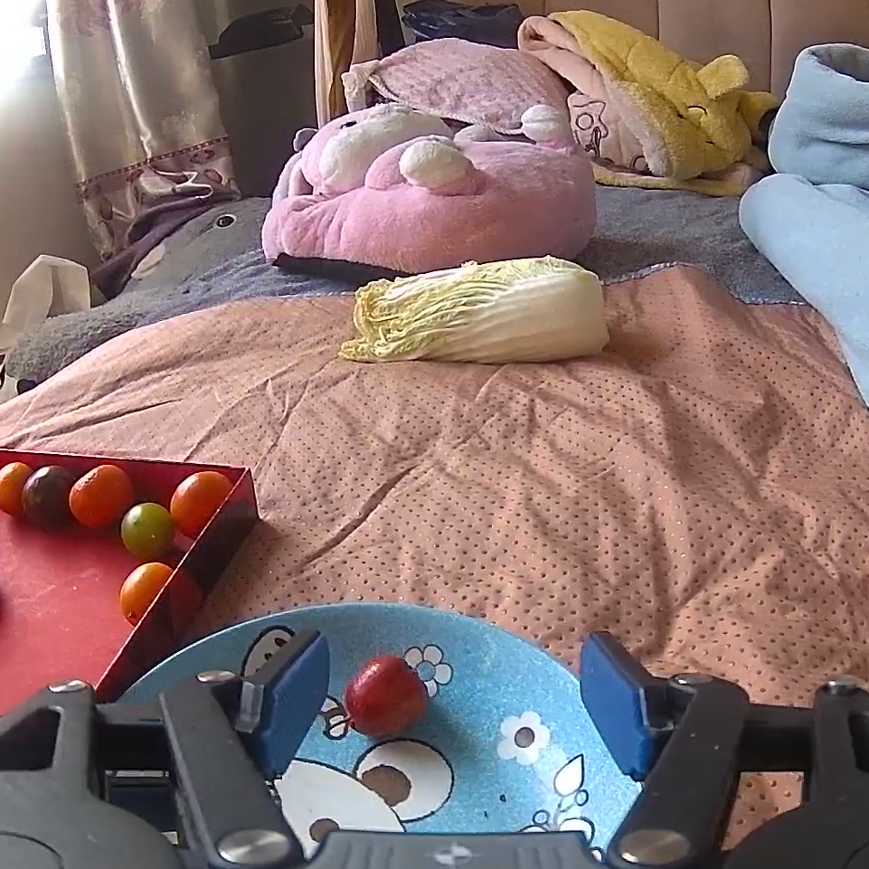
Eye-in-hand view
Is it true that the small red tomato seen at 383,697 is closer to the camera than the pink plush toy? yes
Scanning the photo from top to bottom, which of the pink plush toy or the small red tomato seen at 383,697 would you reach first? the pink plush toy
